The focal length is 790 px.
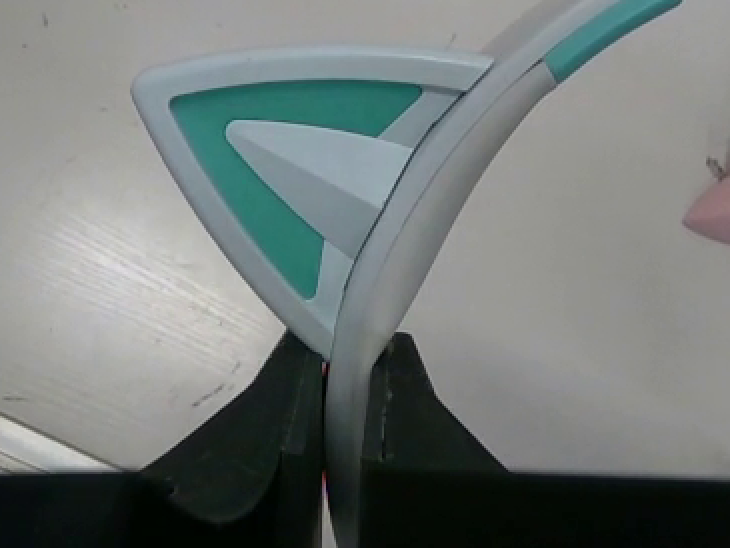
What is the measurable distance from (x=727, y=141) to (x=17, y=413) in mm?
556

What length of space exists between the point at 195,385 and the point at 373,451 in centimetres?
44.3

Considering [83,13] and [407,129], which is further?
[83,13]

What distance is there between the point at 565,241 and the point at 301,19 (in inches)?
9.94

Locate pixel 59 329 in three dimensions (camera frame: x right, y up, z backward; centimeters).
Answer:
(-19.4, -3.5, -50.5)

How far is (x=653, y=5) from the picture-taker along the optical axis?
0.338ft

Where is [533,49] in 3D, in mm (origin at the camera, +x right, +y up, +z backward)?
(23, 31, -105)

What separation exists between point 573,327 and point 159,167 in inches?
12.31

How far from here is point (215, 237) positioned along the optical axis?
12.0 cm

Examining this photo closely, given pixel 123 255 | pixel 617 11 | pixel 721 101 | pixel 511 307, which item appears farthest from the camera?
pixel 721 101

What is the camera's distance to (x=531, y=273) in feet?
1.870

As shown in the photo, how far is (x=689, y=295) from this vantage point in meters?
0.591

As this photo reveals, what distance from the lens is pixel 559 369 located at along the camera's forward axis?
0.562 m

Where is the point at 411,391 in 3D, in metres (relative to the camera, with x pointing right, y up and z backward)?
(0.006, -0.016, -0.110)

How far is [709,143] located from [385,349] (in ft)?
1.869

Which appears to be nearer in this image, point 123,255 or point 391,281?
point 391,281

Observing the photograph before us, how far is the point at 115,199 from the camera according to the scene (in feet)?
1.716

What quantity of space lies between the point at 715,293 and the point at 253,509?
0.600 m

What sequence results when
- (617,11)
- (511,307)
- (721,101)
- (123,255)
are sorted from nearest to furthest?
(617,11), (123,255), (511,307), (721,101)

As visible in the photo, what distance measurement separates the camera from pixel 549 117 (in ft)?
1.942

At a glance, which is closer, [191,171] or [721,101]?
[191,171]

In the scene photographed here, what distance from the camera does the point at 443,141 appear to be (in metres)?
0.110

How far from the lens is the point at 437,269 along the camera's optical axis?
1.827ft
